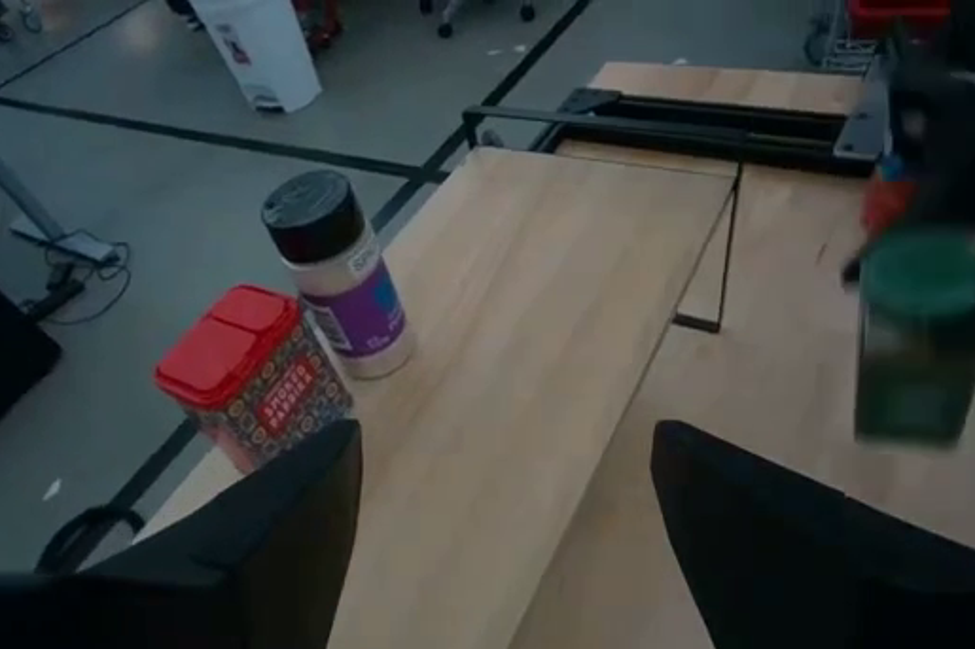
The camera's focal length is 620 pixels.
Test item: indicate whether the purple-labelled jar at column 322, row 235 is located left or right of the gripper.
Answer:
Should be left.
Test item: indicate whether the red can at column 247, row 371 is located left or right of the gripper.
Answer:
Should be left.
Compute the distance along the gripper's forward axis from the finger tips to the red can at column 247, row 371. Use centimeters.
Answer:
Something like 15.3 centimeters.
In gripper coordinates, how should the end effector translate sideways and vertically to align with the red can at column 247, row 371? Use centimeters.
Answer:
You'd move 10.3 centimeters to the left and 4.7 centimeters down.
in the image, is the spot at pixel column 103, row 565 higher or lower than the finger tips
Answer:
In the image, the spot at pixel column 103, row 565 appears lower than the finger tips.
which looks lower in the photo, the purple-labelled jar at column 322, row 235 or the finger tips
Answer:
The finger tips are lower in the photo.
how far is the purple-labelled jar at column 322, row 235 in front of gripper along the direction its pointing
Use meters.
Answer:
Still 0.183 meters.
